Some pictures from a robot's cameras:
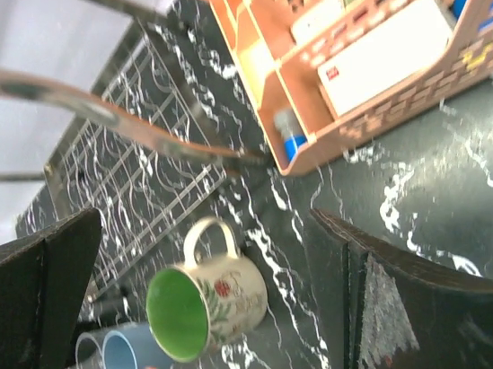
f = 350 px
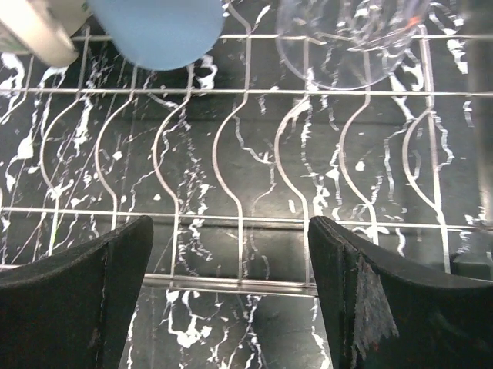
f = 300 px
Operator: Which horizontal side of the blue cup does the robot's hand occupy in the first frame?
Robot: right
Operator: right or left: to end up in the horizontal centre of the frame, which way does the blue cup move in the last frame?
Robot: right
